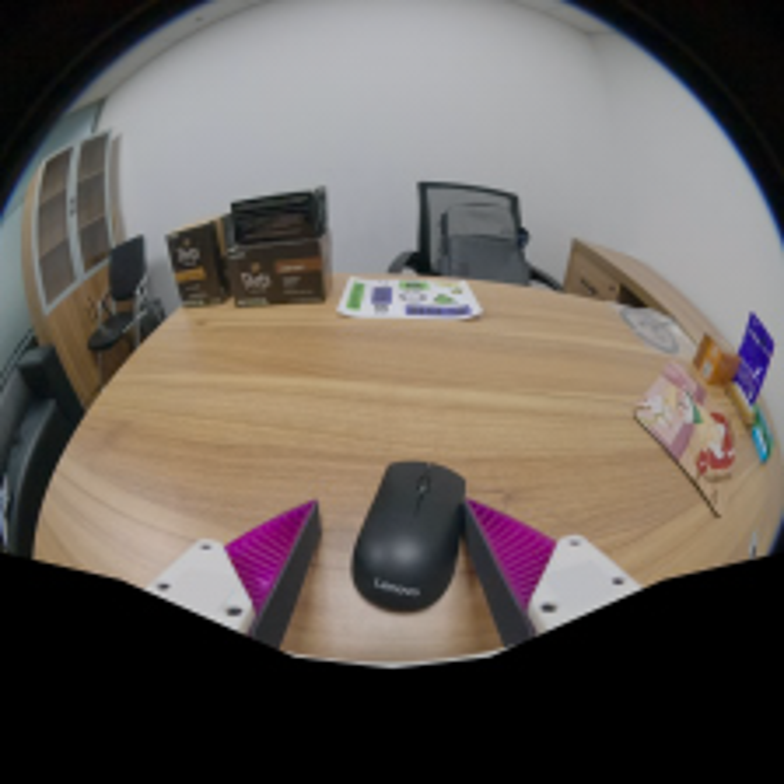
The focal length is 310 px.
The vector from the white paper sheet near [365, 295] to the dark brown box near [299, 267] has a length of 11 centimetres.
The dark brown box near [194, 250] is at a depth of 37 centimetres.
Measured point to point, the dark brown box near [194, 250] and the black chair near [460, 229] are 87 centimetres apart.
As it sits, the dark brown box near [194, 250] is 14 centimetres tall.
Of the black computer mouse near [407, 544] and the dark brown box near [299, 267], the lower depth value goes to the black computer mouse.
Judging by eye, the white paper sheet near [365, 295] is 45 centimetres from the camera.
